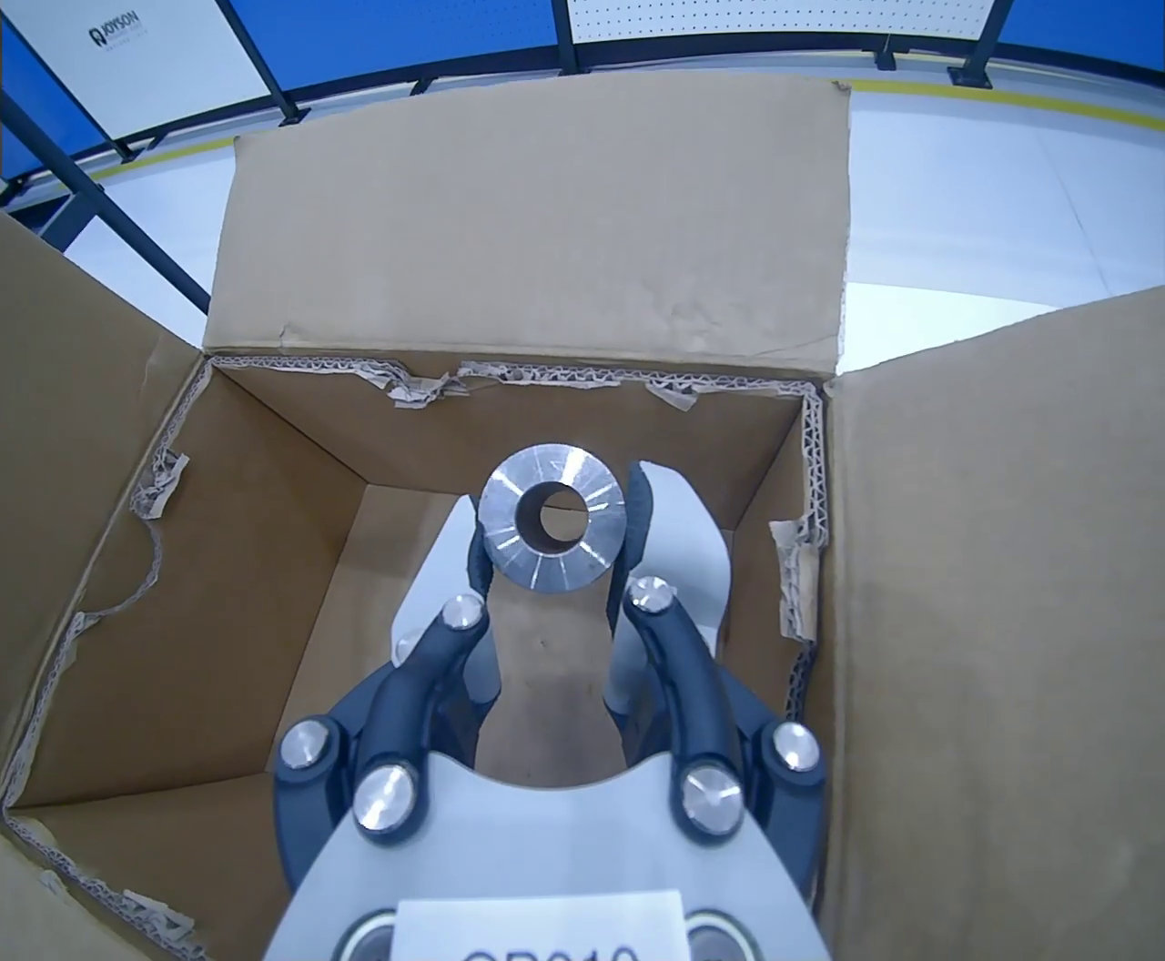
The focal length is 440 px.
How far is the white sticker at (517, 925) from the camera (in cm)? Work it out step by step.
True size ≈ 3.5 cm
Endpoints: (395, 925), (687, 925)
Apparent size = 687 - 395 = 292 px
Depth = focal length × true size / apparent size = 440 × 3.5 / 292 = 5.3 cm
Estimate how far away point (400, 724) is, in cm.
6.9
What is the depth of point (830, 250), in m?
0.17
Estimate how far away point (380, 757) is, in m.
0.07
